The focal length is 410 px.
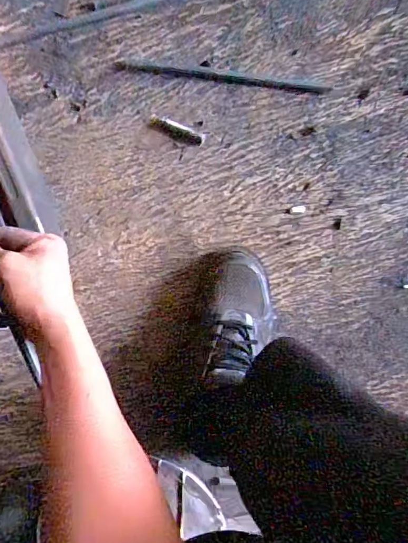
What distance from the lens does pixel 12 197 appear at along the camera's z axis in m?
0.483

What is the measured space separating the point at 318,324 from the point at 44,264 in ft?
1.315

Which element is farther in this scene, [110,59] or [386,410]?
[386,410]

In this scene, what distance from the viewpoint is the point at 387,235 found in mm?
603

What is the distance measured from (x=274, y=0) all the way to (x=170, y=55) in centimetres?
15.7

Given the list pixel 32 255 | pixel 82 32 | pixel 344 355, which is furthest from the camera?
pixel 344 355

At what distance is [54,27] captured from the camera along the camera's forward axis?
542 mm

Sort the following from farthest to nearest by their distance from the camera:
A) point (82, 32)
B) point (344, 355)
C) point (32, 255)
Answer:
point (344, 355) > point (82, 32) > point (32, 255)

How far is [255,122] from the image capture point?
568 mm

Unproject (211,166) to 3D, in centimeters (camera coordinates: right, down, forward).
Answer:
(1.0, -14.5, 56.8)

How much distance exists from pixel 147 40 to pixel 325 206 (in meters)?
0.329

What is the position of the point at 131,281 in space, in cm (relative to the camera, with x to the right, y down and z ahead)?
(-10.1, 1.5, 57.1)

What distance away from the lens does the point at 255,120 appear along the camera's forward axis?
0.567 metres

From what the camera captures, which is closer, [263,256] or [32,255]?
[32,255]

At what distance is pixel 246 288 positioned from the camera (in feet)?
1.734

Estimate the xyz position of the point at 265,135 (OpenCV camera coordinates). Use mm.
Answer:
(85, -188, 571)

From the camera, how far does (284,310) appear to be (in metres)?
0.597

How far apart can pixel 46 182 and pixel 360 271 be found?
17.91 inches

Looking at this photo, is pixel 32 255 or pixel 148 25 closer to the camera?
pixel 32 255

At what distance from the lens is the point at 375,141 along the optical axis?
0.585m

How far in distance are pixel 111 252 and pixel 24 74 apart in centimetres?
25.5

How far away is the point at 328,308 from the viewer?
604 millimetres

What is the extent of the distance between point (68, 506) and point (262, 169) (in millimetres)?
455
